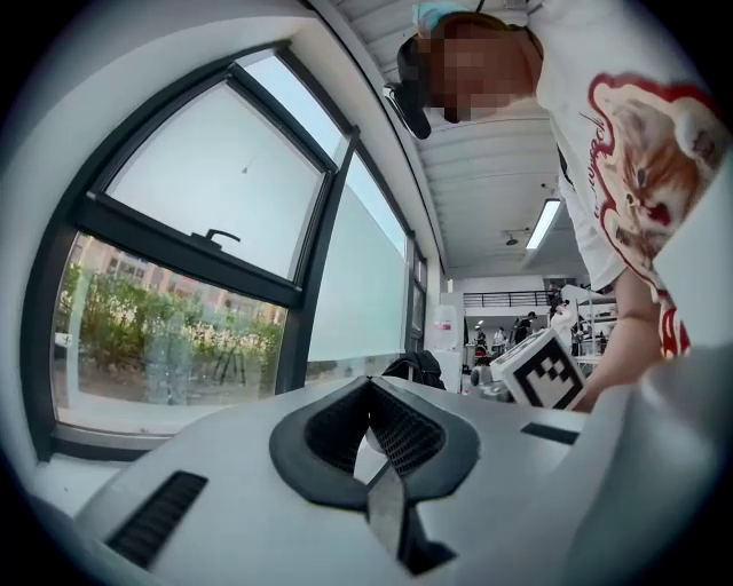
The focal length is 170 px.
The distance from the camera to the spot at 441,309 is 178.1cm.
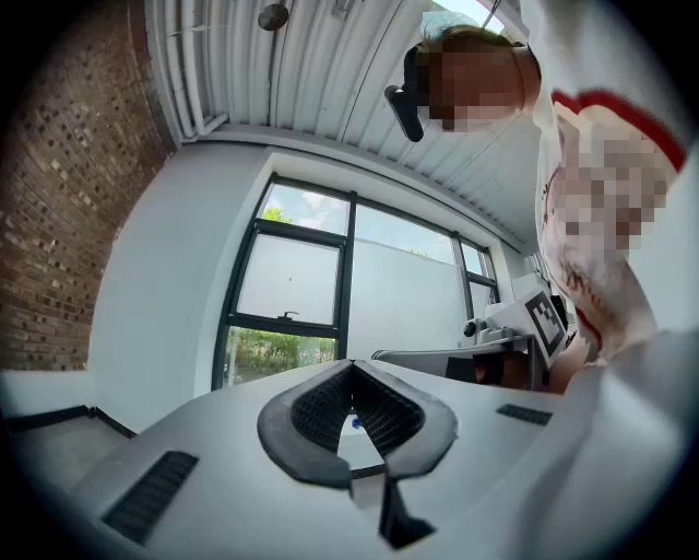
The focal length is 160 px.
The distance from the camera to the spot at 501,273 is 230.0cm.
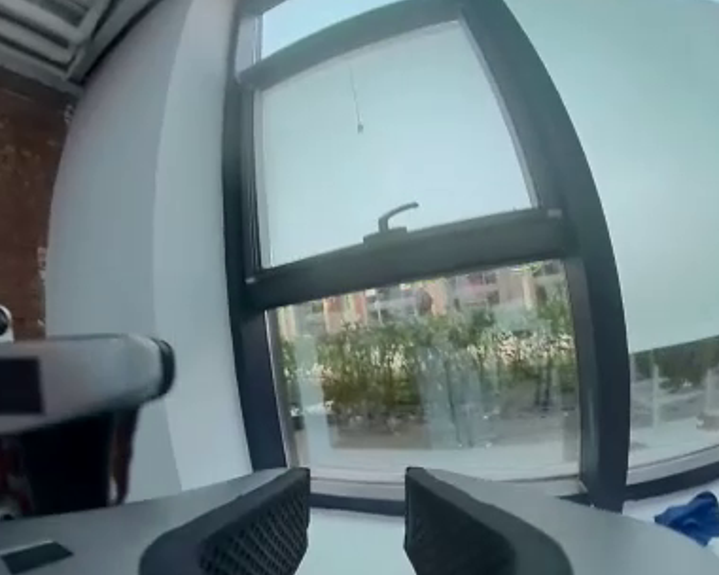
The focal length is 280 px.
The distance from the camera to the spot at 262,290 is 83.7cm.
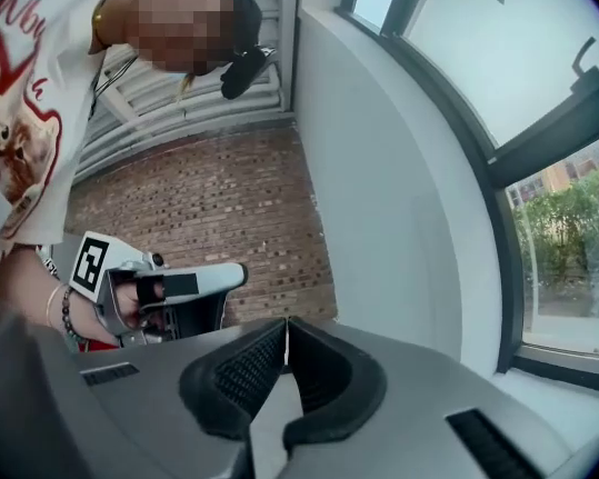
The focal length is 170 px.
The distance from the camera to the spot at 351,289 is 105.1cm.
